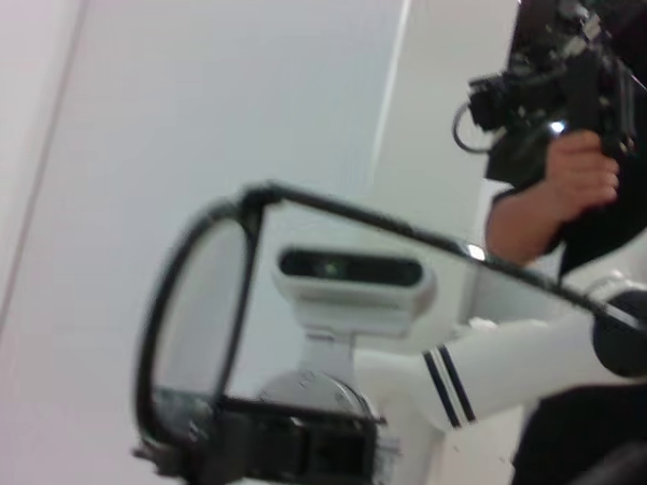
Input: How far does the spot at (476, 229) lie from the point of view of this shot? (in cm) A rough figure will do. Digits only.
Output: 189
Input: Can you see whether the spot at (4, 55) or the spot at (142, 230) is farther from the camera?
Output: spot at (142, 230)
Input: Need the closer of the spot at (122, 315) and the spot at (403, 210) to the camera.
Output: spot at (122, 315)
